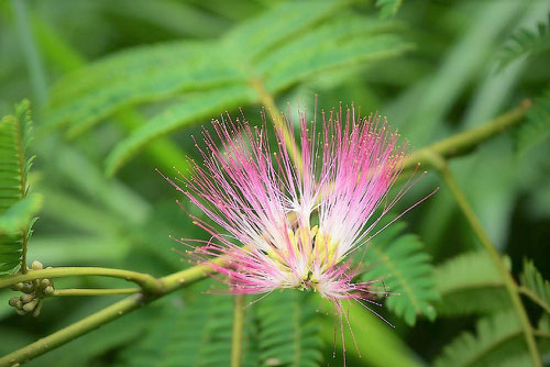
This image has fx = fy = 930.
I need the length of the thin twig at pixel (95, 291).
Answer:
Estimated 0.6 in.
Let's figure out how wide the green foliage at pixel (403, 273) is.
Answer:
0.6 in
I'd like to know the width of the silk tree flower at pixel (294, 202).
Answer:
I'd estimate 1.9 in.
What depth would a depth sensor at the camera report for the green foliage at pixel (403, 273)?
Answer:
8.2 in or so.
